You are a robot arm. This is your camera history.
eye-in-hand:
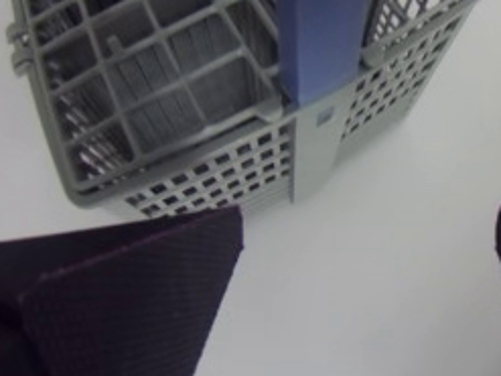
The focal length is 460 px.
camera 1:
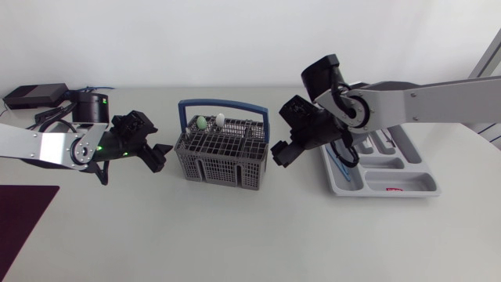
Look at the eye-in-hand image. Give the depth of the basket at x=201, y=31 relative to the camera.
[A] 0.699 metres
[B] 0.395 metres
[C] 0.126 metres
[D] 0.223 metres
[C]
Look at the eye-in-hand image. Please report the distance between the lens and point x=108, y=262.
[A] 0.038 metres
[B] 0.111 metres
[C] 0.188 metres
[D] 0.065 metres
[D]
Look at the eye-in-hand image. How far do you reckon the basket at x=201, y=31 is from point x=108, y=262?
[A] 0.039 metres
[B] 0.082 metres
[B]
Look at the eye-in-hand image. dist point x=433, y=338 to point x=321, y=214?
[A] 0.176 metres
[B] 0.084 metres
[B]
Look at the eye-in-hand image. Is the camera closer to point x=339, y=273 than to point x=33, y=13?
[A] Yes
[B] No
[B]
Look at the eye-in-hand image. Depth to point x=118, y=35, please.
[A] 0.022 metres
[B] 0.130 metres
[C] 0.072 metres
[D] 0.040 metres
[B]
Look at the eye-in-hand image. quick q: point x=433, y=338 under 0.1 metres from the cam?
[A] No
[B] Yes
[A]
